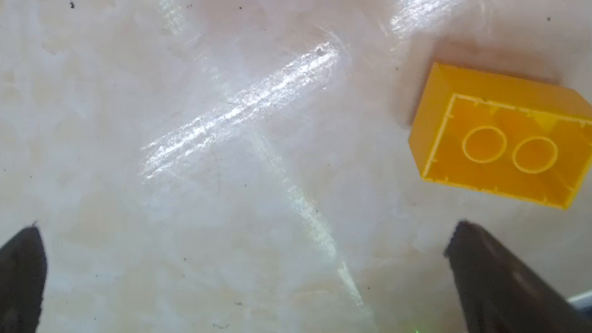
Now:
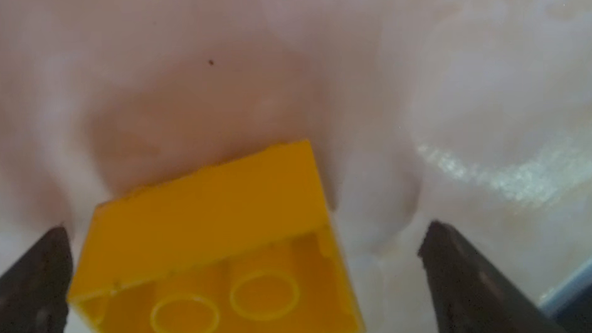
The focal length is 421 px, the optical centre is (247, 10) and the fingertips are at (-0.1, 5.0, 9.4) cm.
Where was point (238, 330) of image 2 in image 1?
[502, 168]
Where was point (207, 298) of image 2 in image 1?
[507, 138]
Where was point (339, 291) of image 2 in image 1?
[580, 172]
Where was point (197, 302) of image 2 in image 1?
[500, 137]
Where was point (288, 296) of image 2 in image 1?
[545, 161]
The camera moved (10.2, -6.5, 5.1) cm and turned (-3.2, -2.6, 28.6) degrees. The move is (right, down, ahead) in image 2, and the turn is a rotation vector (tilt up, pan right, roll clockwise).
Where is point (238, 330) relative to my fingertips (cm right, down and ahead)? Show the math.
Match in image 1: (502, 168)
Lens distortion: small
Corrected for the turn = (502, 168) rotated by (3.2, 2.6, -28.6) degrees = (566, -1)
Parallax in y = -1 − 330 = -331 px
Pixels from centre = -1 − 10 = -11 px
Depth = (focal length × move down − pixels from centre × move ahead) / parallax = (421 × (-6.5) − (-11) × 5.1) / (-331) = (-2736.5 − (-56.1)) / (-331) = -2680.4 / (-331) = 8.1 cm
Right of the camera ≈ -0.2 cm
Down from the camera ≈ 5.8 cm
From the fingertips = (right, down, depth) − fingertips = (-0.2, 5.8, 8.1) − (-0.1, 5.0, 9.4) = (-0.1, 0.8, -1.3) cm
Is that point where the fingertips would close? yes
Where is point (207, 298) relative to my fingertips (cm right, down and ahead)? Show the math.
Match in image 1: (507, 138)
Lens distortion: small
Corrected for the turn = (507, 138) rotated by (3.2, 2.6, -28.6) degrees = (557, -30)
Parallax in x = 557 − 207 = 350 px
Pixels from centre = 557 − 247 = 310 px
Depth = (focal length × move right − pixels from centre × move ahead) / parallax = (421 × 10.2 − 310 × 5.1) / 350 = (4294.2 − 1581) / 350 = 2713.2 / 350 = 7.8 cm
Right of the camera ≈ -0.7 cm
Down from the camera ≈ 5.0 cm
From the fingertips = (right, down, depth) − fingertips = (-0.7, 5.0, 7.8) − (-0.1, 5.0, 9.4) = (-0.6, 0.0, -1.6) cm
Is that point where the fingertips would close? yes
